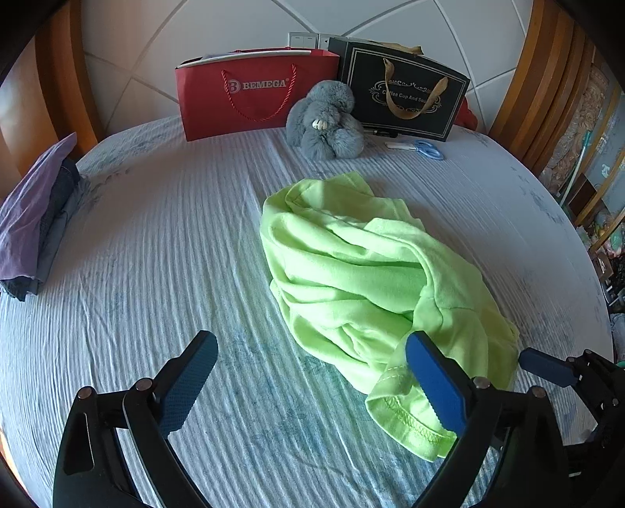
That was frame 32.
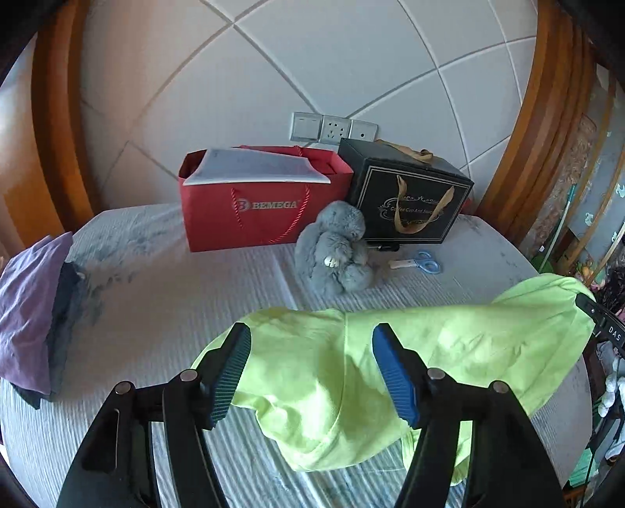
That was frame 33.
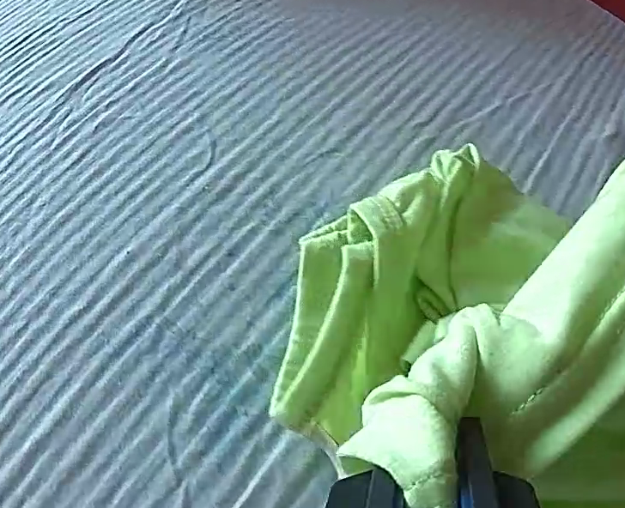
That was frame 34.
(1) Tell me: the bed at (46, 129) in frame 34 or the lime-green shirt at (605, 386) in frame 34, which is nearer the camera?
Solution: Looks like the lime-green shirt.
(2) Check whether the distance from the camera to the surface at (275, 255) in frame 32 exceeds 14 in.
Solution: nope
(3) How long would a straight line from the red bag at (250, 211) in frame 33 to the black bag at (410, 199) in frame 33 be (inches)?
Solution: Somewhere around 10.4 in.
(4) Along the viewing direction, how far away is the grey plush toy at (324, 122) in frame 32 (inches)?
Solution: Roughly 12.0 in from the viewpoint.
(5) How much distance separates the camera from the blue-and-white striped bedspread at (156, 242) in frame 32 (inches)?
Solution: The camera is 9.5 in from the blue-and-white striped bedspread at (156, 242) in frame 32.
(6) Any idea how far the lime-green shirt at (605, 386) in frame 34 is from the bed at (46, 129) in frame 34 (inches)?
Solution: 12.0 in
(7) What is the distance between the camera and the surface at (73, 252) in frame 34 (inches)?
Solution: The camera is 9.4 in from the surface at (73, 252) in frame 34.
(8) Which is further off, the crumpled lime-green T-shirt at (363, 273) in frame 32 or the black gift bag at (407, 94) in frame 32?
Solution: Farther: the black gift bag
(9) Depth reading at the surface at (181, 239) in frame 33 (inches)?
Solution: Its depth is about 14.0 in.
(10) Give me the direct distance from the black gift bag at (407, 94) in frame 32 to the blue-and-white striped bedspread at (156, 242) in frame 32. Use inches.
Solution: Roughly 18.9 in in a straight line.
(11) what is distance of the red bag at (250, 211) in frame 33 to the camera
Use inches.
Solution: About 13.1 in from the camera.
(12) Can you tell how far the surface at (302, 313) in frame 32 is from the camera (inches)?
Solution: 6.9 in.
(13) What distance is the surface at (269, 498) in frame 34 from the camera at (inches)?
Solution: About 7.3 in.
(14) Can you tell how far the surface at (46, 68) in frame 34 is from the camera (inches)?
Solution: That's 12.3 in.
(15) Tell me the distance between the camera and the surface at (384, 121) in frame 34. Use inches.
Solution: Roughly 11.5 in from the viewpoint.
